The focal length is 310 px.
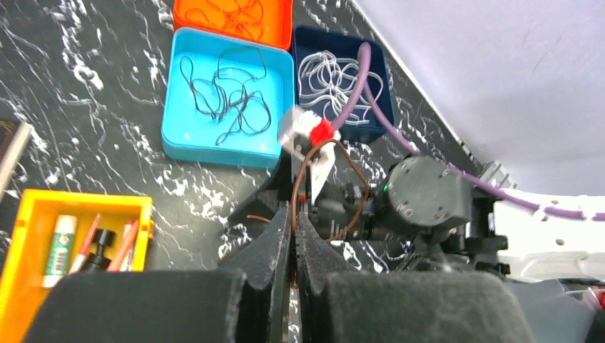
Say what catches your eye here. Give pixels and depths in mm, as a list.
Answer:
- shallow teal plastic tray (187, 124): 464 mm

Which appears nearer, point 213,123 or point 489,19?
point 213,123

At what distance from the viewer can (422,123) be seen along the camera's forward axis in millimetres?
651

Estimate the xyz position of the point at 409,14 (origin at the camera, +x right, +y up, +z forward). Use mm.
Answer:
(238, 338, 648)

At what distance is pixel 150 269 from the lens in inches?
15.39

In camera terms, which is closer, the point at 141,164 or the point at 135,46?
the point at 141,164

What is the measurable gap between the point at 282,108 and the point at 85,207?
322 millimetres

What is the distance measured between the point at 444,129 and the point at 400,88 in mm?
132

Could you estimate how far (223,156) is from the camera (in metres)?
0.440

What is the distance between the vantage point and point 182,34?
45.2cm

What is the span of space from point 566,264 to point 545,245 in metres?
0.029

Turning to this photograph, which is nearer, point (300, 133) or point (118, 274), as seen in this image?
point (118, 274)

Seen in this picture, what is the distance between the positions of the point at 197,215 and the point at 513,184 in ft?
2.199

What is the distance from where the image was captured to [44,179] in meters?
0.382

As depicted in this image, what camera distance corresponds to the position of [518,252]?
270 millimetres

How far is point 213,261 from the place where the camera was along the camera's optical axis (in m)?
0.429

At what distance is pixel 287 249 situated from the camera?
9.5 cm

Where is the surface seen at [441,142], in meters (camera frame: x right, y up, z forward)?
(0.309, 0.068, 0.655)
